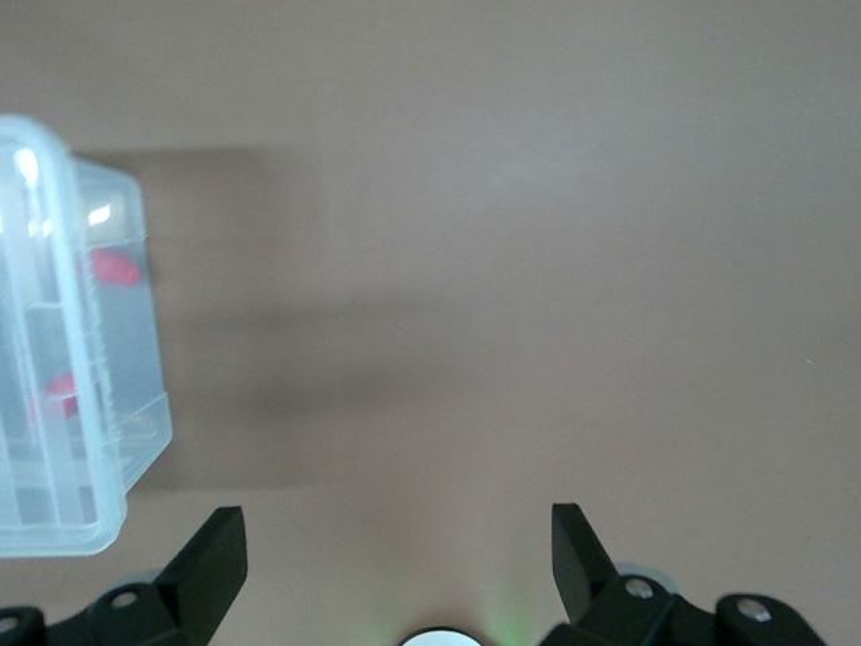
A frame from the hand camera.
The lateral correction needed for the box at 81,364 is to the left.
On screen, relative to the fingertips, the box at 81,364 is higher.
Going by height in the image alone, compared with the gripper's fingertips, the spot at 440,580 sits lower.
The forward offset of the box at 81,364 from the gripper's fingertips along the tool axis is 28.6cm.
